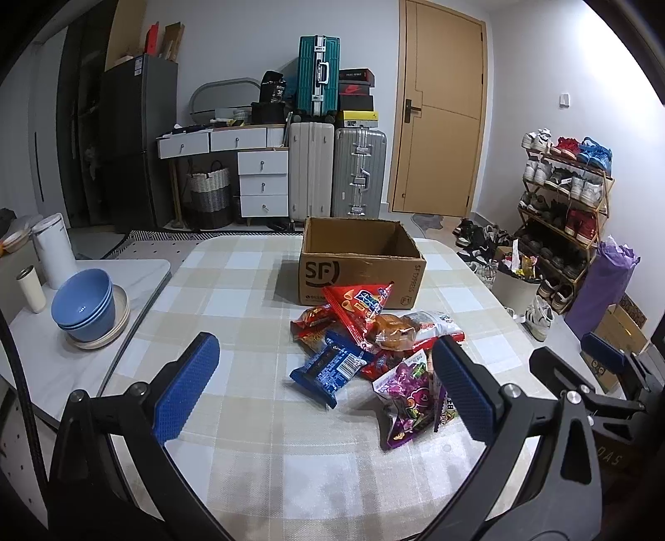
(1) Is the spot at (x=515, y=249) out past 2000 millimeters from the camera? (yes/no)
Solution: no
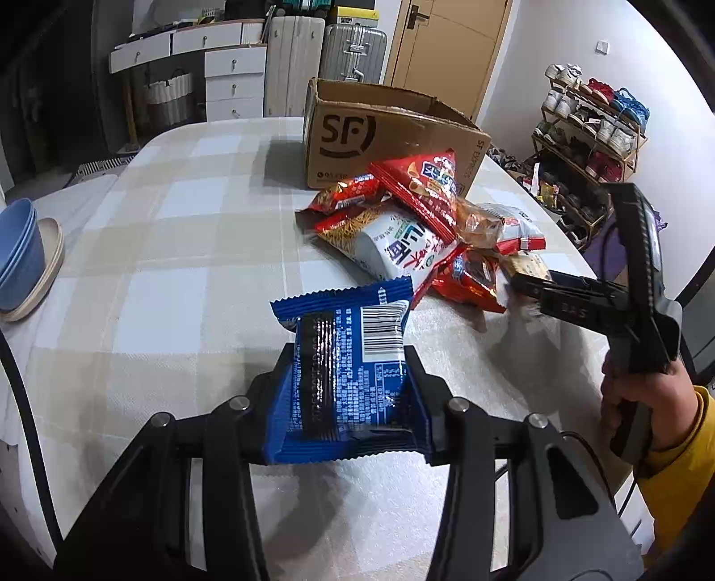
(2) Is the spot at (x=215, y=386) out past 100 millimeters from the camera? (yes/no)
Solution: yes
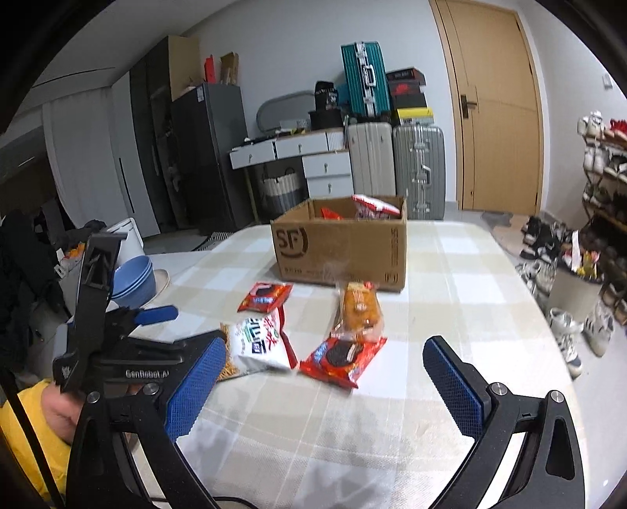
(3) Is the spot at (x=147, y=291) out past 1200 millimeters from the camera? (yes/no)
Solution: no
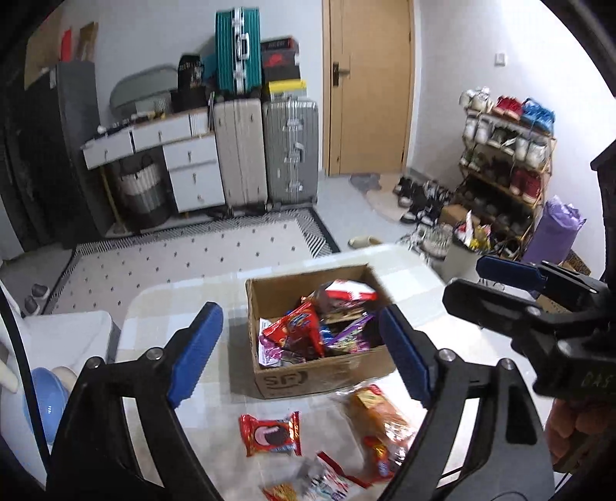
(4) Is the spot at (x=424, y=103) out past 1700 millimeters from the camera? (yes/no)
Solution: yes
